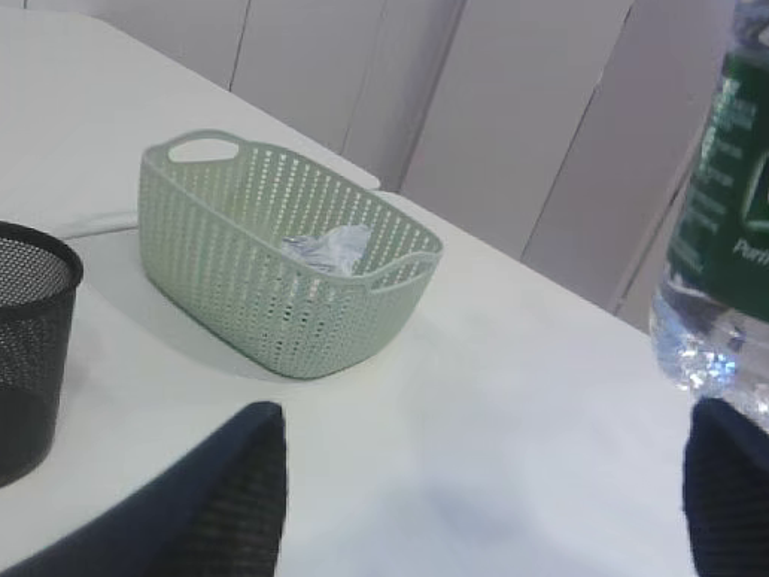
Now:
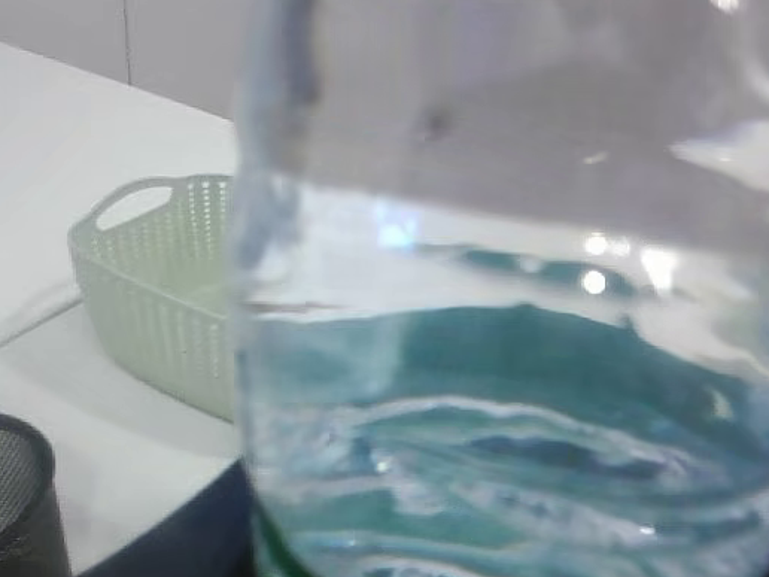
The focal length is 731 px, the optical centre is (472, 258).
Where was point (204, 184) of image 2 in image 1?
[268, 152]
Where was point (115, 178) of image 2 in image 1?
[192, 150]
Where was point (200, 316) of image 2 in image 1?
[233, 233]
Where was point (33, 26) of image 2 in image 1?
[157, 34]
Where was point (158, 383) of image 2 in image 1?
[180, 299]
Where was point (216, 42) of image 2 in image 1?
[310, 91]
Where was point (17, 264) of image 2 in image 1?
[89, 188]
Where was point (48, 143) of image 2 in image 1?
[143, 113]
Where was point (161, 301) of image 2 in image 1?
[204, 216]
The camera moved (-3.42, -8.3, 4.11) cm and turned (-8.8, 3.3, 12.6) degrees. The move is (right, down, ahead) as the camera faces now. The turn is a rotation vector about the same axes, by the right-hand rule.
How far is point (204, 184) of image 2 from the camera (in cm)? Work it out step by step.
Match in image 1: (268, 152)
Lens distortion: small
With the camera's turn undone = (268, 152) rotated by (8.8, -3.3, -12.6) degrees = (183, 87)
Shift in y = 87 - 184 = -97 px
Pixels from centre = 87 - 258 = -171 px
Depth = (focal length * move down - pixels from centre * move ahead) / shift = (731 * (-8.3) - (-171) * 4.11) / (-97) = (-6067.3 - (-702.81)) / (-97) = -5364.49 / (-97) = 55.3 cm
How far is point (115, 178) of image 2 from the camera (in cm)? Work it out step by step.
Match in image 1: (192, 150)
Lens distortion: small
With the camera's turn undone = (192, 150) rotated by (8.8, -3.3, -12.6) degrees = (103, 101)
Shift in y = 101 - 178 = -77 px
Pixels from centre = 101 - 258 = -157 px
Depth = (focal length * move down - pixels from centre * move ahead) / shift = (731 * (-8.3) - (-157) * 4.11) / (-77) = (-6067.3 - (-645.27)) / (-77) = -5422.03 / (-77) = 70.4 cm
